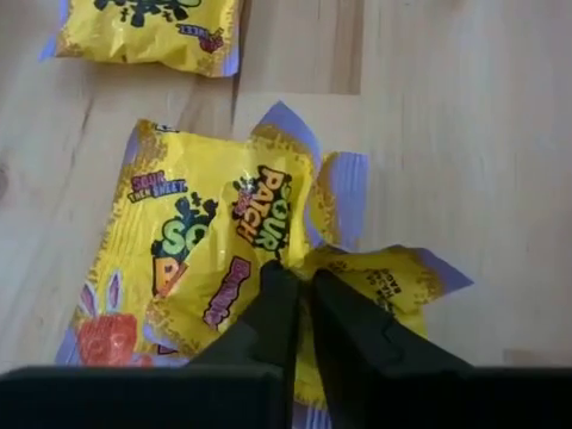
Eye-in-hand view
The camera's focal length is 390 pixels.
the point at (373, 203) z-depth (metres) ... 0.13
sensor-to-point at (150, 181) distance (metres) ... 0.11
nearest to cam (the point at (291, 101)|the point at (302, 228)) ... point at (302, 228)
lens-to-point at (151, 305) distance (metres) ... 0.11
